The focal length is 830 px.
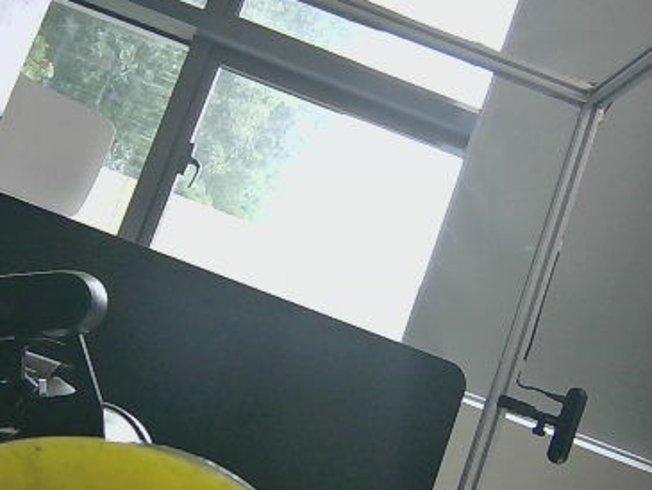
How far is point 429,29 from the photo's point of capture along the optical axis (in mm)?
1435

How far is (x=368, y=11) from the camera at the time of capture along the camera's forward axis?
142.6cm

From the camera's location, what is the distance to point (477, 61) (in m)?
1.440

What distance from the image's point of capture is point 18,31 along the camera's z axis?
128.7cm

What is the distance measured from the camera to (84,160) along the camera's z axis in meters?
2.524
